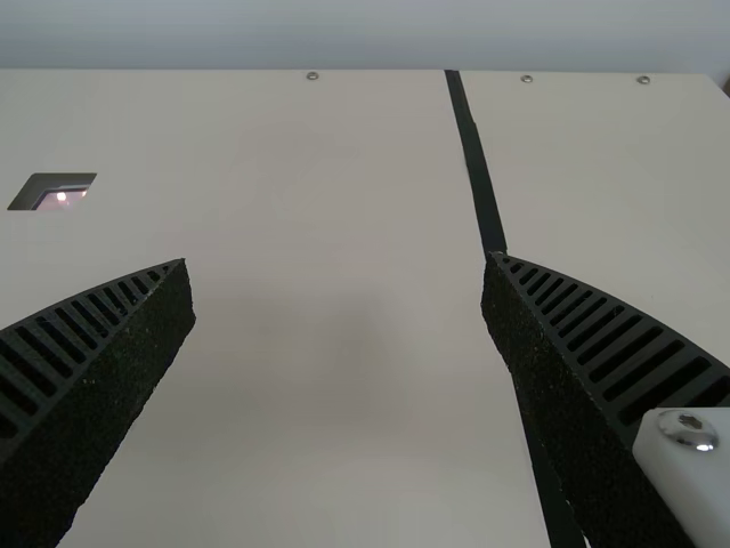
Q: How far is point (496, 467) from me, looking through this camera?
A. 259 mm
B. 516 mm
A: A
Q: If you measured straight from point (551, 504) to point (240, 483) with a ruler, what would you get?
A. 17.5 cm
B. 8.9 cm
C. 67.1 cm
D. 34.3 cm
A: A
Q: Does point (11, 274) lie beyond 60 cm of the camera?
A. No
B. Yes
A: A
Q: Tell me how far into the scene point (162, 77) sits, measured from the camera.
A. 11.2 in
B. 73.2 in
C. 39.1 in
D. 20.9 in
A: D
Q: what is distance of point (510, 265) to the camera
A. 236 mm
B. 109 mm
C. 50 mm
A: B
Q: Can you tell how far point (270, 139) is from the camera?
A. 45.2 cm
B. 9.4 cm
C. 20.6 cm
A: A
